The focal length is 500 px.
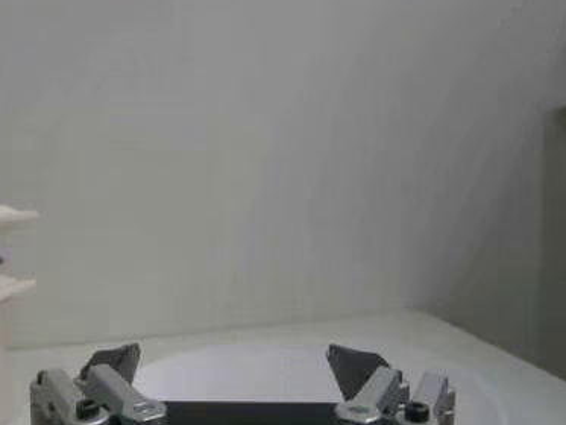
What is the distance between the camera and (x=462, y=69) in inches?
30.90

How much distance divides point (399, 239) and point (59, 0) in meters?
0.596

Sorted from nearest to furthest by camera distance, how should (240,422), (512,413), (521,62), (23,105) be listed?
1. (240,422)
2. (512,413)
3. (23,105)
4. (521,62)

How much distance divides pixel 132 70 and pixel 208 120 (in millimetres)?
127

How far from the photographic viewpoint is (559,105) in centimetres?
81.7

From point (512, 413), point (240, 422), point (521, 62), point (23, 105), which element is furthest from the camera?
point (521, 62)

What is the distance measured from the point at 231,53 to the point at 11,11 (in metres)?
0.309

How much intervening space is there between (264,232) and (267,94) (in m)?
0.199

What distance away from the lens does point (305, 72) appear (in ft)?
2.415

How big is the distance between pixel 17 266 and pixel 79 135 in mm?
208

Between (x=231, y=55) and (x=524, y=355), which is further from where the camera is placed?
(x=524, y=355)

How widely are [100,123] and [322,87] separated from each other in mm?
322

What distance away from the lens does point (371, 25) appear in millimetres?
752

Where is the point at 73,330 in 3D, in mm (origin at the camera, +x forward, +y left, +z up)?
(683, 306, -171)

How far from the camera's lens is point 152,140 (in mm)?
692

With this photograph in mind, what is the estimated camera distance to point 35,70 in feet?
2.154

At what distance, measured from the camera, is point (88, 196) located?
67.8 centimetres

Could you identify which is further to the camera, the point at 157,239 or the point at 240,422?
the point at 157,239

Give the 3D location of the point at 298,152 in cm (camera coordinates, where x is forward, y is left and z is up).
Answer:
(73.9, -1.9, 8.7)

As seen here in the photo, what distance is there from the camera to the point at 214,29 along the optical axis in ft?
2.312

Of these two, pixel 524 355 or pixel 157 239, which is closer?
pixel 157 239

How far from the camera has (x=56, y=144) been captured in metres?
0.665

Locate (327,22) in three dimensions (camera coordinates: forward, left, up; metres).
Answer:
(0.739, -0.059, 0.271)
